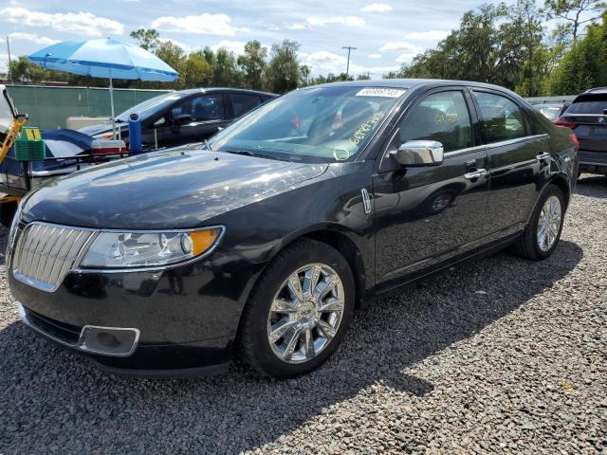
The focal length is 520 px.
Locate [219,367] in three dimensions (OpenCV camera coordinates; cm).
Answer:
(-41, 68, 254)

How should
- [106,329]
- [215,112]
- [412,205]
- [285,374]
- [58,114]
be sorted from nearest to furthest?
[106,329] → [285,374] → [412,205] → [215,112] → [58,114]

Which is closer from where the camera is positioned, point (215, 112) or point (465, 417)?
point (465, 417)

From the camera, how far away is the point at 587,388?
2.82 meters

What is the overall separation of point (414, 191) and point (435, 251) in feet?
1.72

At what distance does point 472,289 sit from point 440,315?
63 cm

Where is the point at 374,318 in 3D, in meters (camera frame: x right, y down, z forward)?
(0.50, 0.64, 3.65)

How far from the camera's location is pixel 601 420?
8.37 feet

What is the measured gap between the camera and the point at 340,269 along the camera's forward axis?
2.91 meters

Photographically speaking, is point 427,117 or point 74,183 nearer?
point 74,183

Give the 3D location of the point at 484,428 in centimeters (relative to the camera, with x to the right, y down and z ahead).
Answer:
(86, 96, 247)

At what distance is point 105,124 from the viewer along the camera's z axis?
8.00 meters

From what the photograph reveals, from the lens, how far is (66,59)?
8812mm

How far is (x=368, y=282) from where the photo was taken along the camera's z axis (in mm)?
3137

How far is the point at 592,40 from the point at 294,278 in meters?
28.8

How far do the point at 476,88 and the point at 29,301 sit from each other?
346cm

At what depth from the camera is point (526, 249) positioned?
15.6 ft

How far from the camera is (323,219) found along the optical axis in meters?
2.76

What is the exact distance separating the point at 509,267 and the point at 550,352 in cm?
159

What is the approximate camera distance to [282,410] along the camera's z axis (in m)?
2.58

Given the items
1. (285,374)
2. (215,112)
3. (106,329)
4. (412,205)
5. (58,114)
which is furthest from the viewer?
(58,114)

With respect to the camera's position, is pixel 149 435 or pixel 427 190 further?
pixel 427 190

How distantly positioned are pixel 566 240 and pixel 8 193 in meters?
6.02
